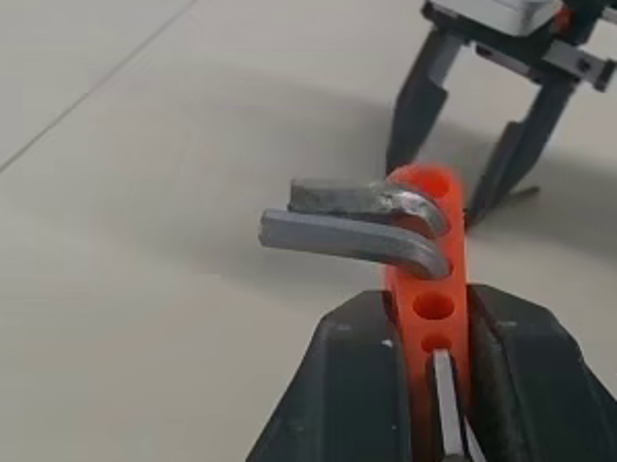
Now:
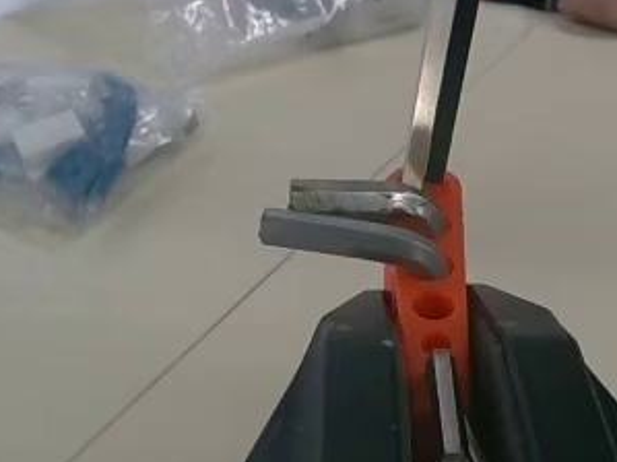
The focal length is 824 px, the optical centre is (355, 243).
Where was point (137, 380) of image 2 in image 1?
out of view
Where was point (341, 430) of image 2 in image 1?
on the gripper
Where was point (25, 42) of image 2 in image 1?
out of view
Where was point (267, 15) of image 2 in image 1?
out of view
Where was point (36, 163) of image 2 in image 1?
out of view
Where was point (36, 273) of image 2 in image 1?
out of view
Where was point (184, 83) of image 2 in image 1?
out of view
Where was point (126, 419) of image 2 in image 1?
out of view
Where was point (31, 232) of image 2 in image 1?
out of view
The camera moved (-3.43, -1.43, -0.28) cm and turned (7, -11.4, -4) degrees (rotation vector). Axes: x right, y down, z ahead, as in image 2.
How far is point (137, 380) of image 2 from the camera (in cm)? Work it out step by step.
Match in image 1: out of view, so can't triangulate
Depth ~ 32.2 cm
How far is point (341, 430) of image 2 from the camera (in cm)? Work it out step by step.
Match in image 1: it moves with the camera, so can't triangulate
Depth ~ 6.6 cm
